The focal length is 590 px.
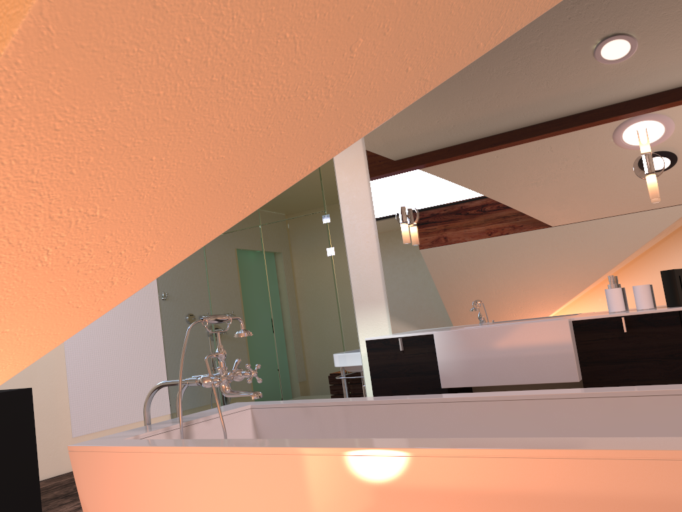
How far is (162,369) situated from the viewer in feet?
18.9

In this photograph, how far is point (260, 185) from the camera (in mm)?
855

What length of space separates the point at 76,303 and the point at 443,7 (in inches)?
25.4

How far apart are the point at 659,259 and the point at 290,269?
3012mm

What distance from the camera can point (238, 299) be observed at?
535 centimetres

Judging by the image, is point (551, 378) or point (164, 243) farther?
point (551, 378)

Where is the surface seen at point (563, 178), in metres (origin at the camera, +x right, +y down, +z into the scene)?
(1.12, -0.51, 2.96)

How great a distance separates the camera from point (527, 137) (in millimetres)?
3065

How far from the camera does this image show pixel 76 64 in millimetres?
527

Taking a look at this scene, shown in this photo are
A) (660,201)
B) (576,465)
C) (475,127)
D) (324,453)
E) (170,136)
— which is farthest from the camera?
(475,127)

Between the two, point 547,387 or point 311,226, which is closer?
point 547,387

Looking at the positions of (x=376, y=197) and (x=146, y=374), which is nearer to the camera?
(x=376, y=197)

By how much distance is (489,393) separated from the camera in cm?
195

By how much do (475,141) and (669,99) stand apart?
3.04 feet

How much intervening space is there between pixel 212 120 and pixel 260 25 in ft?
0.41

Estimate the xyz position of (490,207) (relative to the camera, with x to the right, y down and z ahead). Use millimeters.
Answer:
(797, -387, 3146)

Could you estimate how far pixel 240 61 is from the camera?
2.08ft

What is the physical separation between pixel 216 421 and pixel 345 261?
273 centimetres

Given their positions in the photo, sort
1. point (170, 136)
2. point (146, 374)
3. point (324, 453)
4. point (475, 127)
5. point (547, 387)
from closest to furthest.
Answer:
point (170, 136)
point (324, 453)
point (547, 387)
point (475, 127)
point (146, 374)

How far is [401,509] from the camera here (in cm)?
128

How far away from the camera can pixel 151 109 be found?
62cm

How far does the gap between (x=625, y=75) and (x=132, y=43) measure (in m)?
2.90

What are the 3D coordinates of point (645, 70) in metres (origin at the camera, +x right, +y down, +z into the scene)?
(1.45, -1.00, 2.81)
